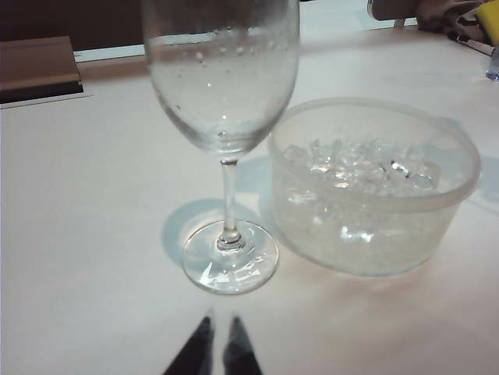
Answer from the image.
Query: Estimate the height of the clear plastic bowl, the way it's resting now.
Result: Its top is 74 mm up.
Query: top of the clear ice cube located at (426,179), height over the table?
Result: Its top is 54 mm up.
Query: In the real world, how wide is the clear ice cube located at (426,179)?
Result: Probably around 19 mm.
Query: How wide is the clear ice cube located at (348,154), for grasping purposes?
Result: Somewhere near 20 mm.
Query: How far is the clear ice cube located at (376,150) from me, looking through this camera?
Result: 322 mm, roughly.
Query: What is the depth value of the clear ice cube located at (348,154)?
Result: The camera is 327 mm from the clear ice cube located at (348,154).
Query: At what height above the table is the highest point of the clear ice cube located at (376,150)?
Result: Its top is 48 mm up.
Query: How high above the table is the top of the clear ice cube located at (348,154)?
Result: It reaches 43 mm.
